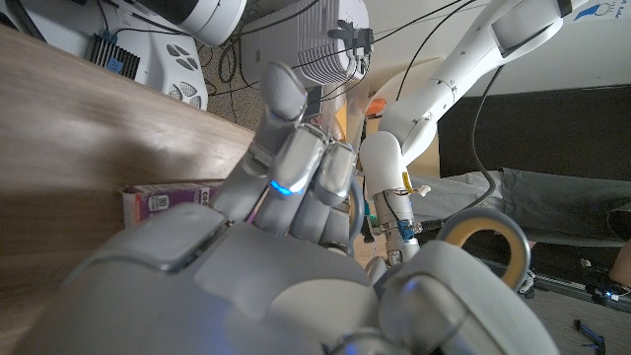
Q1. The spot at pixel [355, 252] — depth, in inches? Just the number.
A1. 19.6

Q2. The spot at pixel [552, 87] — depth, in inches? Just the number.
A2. 52.4

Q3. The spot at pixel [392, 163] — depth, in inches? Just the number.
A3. 13.7

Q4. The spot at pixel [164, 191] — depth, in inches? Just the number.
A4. 5.6

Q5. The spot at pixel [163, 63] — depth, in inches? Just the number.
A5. 24.5

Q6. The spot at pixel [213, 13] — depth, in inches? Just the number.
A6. 14.0

